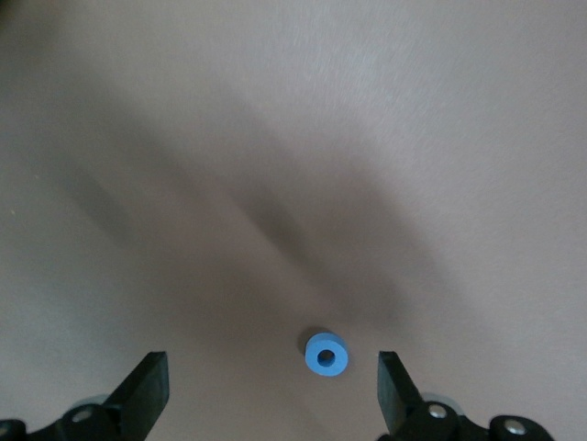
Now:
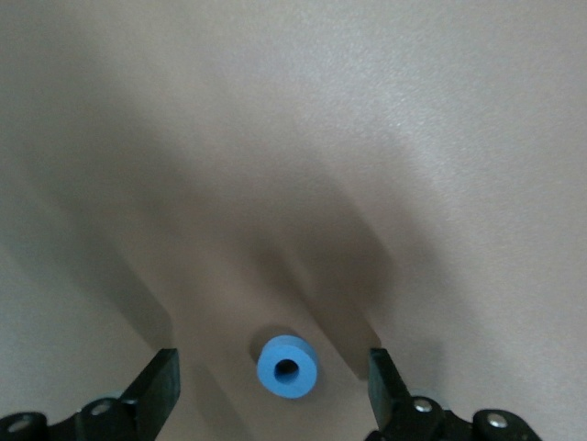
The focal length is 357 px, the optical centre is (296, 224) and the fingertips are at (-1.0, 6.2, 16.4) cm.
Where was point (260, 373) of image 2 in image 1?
[307, 361]
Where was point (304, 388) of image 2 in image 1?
[340, 368]
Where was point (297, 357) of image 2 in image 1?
[333, 348]
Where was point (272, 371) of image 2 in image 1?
[316, 359]
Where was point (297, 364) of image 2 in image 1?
[333, 352]
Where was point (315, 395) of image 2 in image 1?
[349, 372]
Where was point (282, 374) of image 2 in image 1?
[323, 360]
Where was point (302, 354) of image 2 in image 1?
[336, 345]
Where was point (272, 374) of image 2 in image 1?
[316, 360]
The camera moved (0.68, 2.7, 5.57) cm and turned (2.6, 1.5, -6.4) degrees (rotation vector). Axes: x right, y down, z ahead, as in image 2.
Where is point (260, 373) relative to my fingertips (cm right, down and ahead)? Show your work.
Match in image 1: (307, 361)
Lens distortion: small
Corrected for the turn = (307, 361) rotated by (-2.6, -1.5, 6.4) degrees = (281, 380)
Disparity in x = 281 − 260 = 21 px
Pixels from centre = 281 − 296 = -15 px
Depth = (focal length × move right − pixels from centre × move ahead) ÷ disparity = (357 × 0.68 − (-15) × 5.57) ÷ 21 = (242.76 − (-83.55)) ÷ 21 = 326.31 ÷ 21 = 15.5 cm
Right of the camera = (x − centre x) × depth ÷ focal length = (260 − 296) × 15.5 ÷ 357 = -1.6 cm
Down from the camera = (y − centre y) × depth ÷ focal length = (373 − 224) × 15.5 ÷ 357 = 6.5 cm
Offset = (right, down, depth) − fingertips = (-1.6, 6.5, 15.5) − (-1.0, 6.2, 16.4) = (-0.6, 0.3, -0.9) cm
Between the fingers? yes
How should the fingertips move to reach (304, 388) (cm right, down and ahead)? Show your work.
Match in image 1: (340, 368)
Lens distortion: small
Corrected for the turn = (340, 368) rotated by (-2.6, -1.5, 6.4) degrees = (314, 390)
Disparity in x = 314 − 304 = 10 px
Pixels from centre = 314 − 296 = 18 px
Depth = (focal length × move right − pixels from centre × move ahead) ÷ disparity = (357 × 0.68 − 18 × 5.57) ÷ 10 = (242.76 − 100.26) ÷ 10 = 142.5 ÷ 10 = 14.2 cm
Right of the camera = (x − centre x) × depth ÷ focal length = (304 − 296) × 14.2 ÷ 357 = 0.3 cm
Down from the camera = (y − centre y) × depth ÷ focal length = (388 − 224) × 14.2 ÷ 357 = 6.5 cm
Offset = (right, down, depth) − fingertips = (0.3, 6.5, 14.2) − (-1.0, 6.2, 16.4) = (1.3, 0.3, -2.2) cm
Between the fingers? yes
